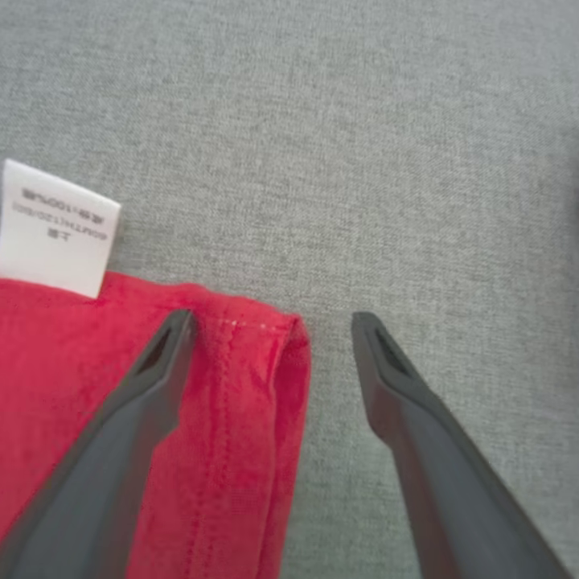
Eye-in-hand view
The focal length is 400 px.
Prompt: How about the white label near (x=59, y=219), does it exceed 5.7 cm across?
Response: no

